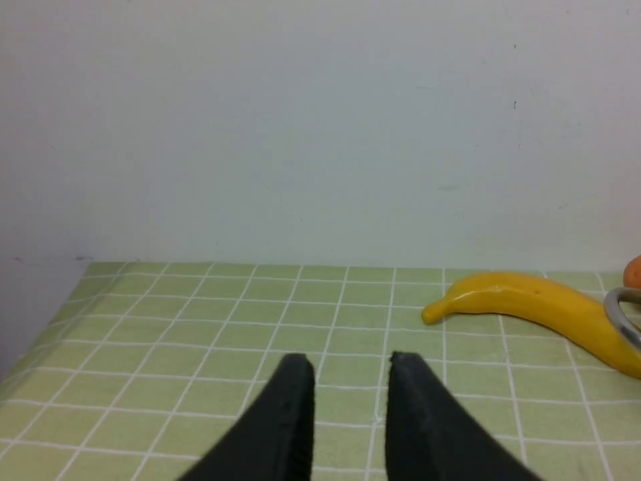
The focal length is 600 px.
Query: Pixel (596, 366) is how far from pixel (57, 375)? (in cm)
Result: 36.8 cm
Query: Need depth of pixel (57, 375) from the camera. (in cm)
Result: 42.3 cm
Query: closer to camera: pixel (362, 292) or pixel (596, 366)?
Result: pixel (596, 366)
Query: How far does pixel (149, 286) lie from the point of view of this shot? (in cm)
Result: 52.5 cm
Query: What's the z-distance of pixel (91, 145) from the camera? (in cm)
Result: 50.8 cm
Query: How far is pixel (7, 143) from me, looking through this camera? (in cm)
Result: 51.7 cm
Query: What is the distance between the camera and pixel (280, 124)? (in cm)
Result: 47.7 cm
